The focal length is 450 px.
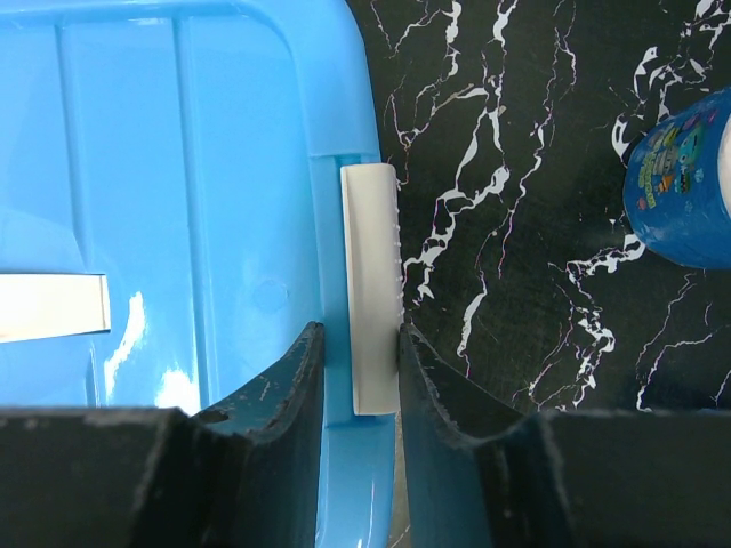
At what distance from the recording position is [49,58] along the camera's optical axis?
15.2 cm

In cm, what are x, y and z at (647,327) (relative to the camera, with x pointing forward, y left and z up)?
(31.6, -19.8, -3.4)

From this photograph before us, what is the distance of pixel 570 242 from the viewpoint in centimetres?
31.7

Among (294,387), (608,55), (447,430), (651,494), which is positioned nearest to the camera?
(651,494)

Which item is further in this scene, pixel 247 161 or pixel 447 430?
pixel 247 161

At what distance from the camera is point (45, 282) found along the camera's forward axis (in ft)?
0.511

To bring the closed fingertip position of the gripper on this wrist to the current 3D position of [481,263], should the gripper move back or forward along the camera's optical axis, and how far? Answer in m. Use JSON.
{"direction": "forward", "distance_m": 0.173}

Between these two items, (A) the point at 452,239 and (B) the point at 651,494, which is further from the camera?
(A) the point at 452,239

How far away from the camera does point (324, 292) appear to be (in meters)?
0.144

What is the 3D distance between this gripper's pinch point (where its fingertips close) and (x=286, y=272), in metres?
0.034

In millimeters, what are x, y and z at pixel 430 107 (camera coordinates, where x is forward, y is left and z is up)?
(320, -43, 123)

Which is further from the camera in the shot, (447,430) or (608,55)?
(608,55)

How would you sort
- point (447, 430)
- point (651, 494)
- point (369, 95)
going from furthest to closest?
point (369, 95) → point (447, 430) → point (651, 494)

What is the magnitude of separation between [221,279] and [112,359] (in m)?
0.049

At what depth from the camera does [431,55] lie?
31.9 cm

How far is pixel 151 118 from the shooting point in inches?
5.95

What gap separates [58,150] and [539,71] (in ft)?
0.974

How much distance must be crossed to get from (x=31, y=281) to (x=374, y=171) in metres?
0.126

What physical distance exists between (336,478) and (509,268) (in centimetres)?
22.1

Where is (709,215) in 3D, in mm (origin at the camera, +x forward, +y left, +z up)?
(230, -177, 33)

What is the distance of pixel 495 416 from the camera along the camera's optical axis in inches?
2.93

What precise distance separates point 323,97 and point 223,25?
0.044 m

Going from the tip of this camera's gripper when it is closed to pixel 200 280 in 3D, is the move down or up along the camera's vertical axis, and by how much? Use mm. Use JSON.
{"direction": "up", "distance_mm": 19}

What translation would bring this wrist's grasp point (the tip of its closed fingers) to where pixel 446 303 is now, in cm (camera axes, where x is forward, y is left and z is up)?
(17.6, -5.7, 0.2)

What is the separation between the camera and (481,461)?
0.046m

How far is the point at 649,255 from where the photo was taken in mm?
314

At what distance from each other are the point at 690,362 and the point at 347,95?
316mm
